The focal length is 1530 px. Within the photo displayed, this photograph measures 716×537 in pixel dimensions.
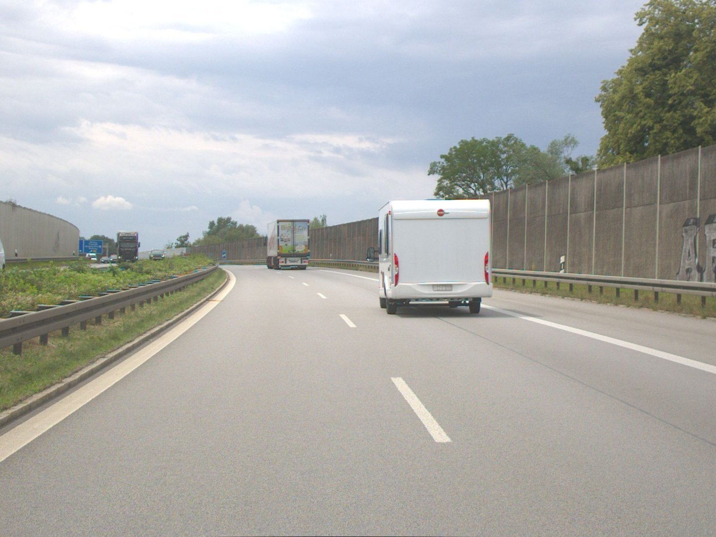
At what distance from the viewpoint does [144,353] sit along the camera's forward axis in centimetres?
2243

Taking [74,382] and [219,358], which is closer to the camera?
[74,382]

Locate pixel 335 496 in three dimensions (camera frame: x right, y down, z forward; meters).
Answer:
(-0.14, 1.40, 9.45)

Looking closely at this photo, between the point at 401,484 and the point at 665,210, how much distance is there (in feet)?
123

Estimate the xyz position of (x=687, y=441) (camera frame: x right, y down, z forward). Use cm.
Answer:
(260, 135, 1216)

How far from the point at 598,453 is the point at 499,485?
5.62 ft

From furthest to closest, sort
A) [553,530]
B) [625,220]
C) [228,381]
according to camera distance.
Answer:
1. [625,220]
2. [228,381]
3. [553,530]

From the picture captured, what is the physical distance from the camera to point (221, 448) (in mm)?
11810

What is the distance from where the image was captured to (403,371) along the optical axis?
19.0 m

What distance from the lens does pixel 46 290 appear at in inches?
924

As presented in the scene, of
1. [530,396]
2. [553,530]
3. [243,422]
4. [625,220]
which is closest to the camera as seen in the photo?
[553,530]

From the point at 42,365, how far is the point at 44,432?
17.3 feet

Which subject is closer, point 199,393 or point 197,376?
point 199,393

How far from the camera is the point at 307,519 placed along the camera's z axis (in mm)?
8658

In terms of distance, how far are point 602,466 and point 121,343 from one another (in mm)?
12652

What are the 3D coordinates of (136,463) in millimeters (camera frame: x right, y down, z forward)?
(-1593, 1389, 10987)

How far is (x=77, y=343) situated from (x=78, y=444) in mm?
9790

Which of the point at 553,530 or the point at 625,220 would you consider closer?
the point at 553,530

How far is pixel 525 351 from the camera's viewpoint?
22554 millimetres

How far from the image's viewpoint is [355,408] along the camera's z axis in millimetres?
14693

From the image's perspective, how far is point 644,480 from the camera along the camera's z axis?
33.2 feet

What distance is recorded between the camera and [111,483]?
10.0m

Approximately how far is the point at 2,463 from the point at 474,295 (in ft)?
75.2
